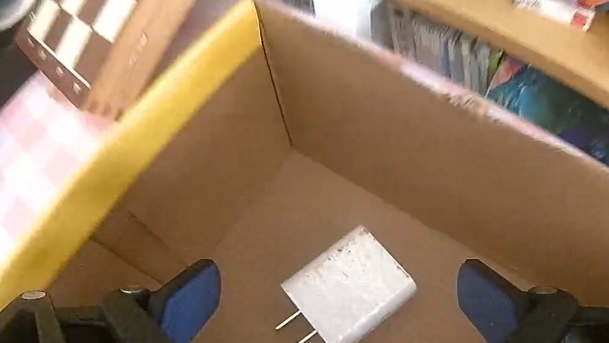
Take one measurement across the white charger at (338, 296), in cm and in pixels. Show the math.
Physical size ≈ 4.4 cm
Edge pixels: (310, 262), (368, 333)
Size in the image = √((368 − 310)² + (333 − 262)²) = 92 px
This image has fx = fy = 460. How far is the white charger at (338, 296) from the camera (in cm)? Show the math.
Depth = focal length × physical size ÷ size in the image = 460 × 4.4 ÷ 92 = 22.0 cm
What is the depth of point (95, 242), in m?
0.162
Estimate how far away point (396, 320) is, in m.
0.224
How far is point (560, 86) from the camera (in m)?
0.334
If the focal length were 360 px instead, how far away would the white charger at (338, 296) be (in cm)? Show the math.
Depth = focal length × physical size ÷ size in the image = 360 × 4.4 ÷ 92 = 17.2 cm
